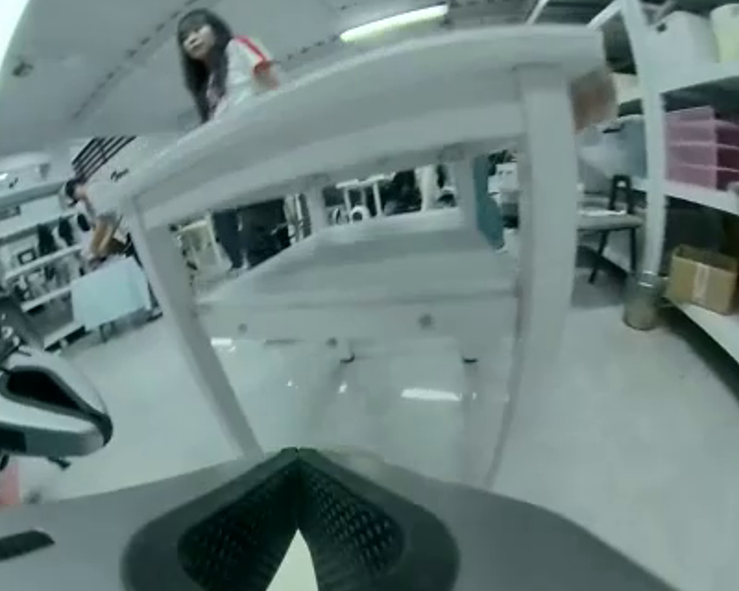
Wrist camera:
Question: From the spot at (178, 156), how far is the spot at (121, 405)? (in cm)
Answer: 155.6 centimetres.

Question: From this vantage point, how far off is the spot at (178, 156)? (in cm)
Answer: 23.0 centimetres.

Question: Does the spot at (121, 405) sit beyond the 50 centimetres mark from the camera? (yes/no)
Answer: Yes.

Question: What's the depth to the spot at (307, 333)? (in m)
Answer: 0.357 metres.

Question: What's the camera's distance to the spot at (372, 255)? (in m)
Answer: 0.478 metres.

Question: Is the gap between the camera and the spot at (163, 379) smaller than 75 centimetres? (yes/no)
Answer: No.

